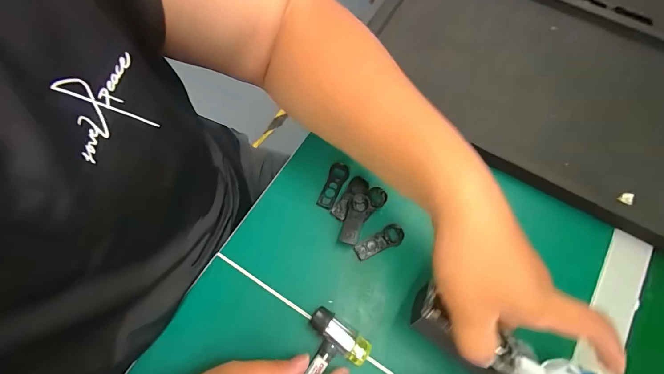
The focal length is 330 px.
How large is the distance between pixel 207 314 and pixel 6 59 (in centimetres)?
28.9

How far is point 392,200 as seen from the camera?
14.43 inches

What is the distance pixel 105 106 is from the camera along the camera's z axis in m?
0.20

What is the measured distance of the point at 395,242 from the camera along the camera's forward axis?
354mm

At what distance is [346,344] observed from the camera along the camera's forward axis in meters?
0.30

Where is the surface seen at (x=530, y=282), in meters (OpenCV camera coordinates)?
(0.132, 0.063, 0.222)

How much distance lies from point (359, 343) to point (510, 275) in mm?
152

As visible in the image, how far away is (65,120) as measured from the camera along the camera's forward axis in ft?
0.60

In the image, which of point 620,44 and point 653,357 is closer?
point 620,44

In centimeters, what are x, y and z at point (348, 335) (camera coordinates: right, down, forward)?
(1.5, 13.5, 30.4)

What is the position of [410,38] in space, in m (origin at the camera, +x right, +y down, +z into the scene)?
(0.103, -0.196, 0.440)

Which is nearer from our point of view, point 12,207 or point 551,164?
point 12,207

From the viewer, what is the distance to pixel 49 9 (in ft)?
0.52

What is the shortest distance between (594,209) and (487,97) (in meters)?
0.18

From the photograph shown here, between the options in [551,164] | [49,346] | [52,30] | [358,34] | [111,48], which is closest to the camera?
[52,30]

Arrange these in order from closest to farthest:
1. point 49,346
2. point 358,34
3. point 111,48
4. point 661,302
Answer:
point 111,48, point 49,346, point 358,34, point 661,302

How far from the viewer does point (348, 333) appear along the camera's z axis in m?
0.31

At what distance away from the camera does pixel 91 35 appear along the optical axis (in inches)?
6.92

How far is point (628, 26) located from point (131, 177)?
614mm

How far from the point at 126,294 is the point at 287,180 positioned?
18.7 cm

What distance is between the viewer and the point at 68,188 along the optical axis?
0.629ft
